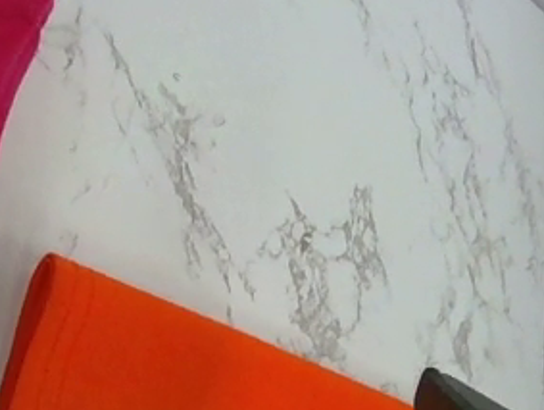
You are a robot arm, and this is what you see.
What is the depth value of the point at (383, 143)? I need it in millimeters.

Roughly 394 millimeters

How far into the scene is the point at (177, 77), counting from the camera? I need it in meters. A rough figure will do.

Roughly 0.32 meters

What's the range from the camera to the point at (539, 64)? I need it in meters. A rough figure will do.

Roughly 0.53 meters

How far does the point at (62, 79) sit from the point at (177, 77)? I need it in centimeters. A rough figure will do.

Roughly 5 centimeters

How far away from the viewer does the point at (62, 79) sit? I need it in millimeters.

Roughly 281 millimeters

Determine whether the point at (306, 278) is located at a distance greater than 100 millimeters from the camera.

Yes

